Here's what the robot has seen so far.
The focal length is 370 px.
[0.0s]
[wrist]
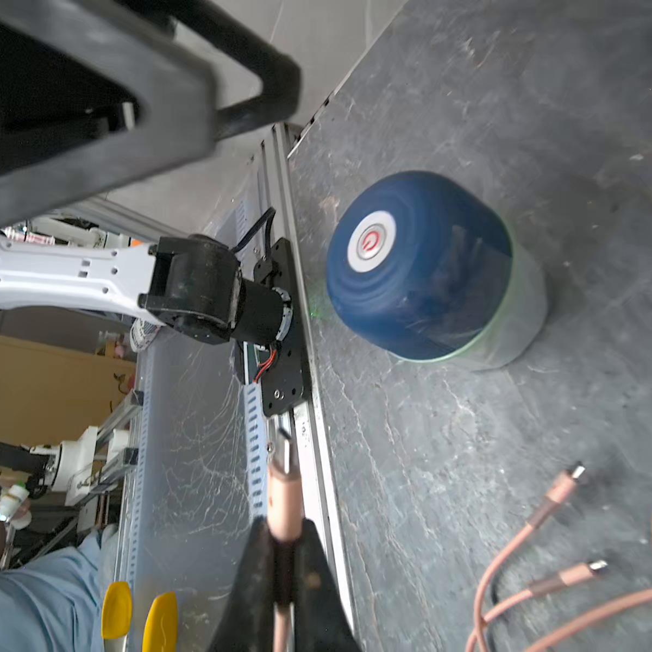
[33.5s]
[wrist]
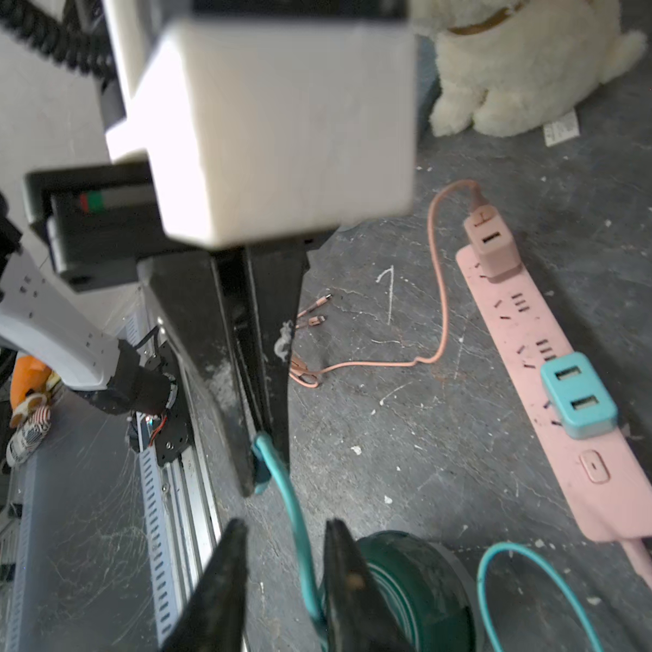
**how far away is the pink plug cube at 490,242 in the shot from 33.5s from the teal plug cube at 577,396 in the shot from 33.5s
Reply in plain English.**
Taking depth into account, the teal plug cube at 577,396 in the shot from 33.5s and the pink plug cube at 490,242 in the shot from 33.5s are 12.3 centimeters apart.

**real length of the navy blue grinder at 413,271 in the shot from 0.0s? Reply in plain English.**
Judging from the image, the navy blue grinder at 413,271 in the shot from 0.0s is about 12.8 centimeters long.

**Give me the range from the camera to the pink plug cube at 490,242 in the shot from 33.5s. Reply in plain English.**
The depth at the pink plug cube at 490,242 in the shot from 33.5s is 28.8 centimeters.

